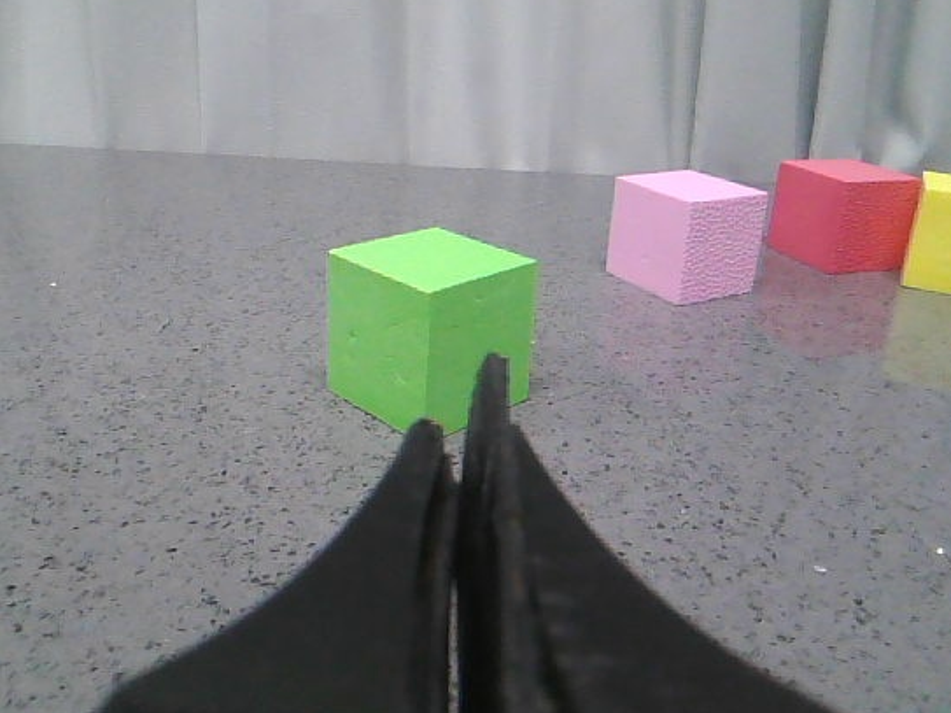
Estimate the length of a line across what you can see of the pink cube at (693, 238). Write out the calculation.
Actual size ~ 8.5 cm
Endpoints: (612, 226), (759, 248)
Apparent size = sqrt((759 - 612)**2 + (248 - 226)**2) = 149 px
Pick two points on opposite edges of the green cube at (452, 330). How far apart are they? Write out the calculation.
Actual size ~ 8.3 cm
Endpoints: (328, 323), (532, 335)
Apparent size = sqrt((532 - 328)**2 + (335 - 323)**2) = 204 px
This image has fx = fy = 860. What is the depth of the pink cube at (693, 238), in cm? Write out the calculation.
Depth = focal length * actual size / apparent size = 860 * 8.5 / 149 = 49.1 cm
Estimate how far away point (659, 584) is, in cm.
25.8
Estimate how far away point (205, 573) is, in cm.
25.1
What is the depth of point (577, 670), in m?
0.060
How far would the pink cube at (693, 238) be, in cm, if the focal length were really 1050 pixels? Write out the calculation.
Depth = focal length * actual size / apparent size = 1050 * 8.5 / 149 = 59.9 cm
